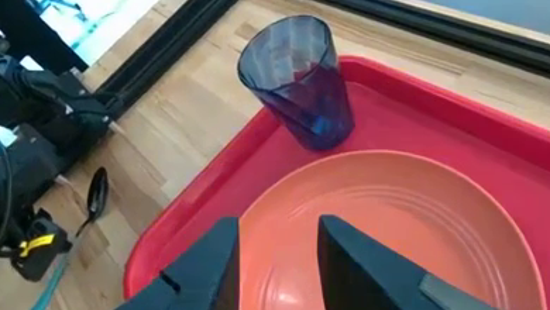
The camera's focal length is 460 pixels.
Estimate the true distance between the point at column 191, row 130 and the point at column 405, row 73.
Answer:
~270mm
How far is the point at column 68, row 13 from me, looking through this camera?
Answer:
~2980mm
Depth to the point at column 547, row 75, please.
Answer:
~425mm
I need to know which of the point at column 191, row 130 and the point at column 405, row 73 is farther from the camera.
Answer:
The point at column 191, row 130
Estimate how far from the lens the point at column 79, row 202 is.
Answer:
~598mm
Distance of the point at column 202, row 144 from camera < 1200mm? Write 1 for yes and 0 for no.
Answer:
1
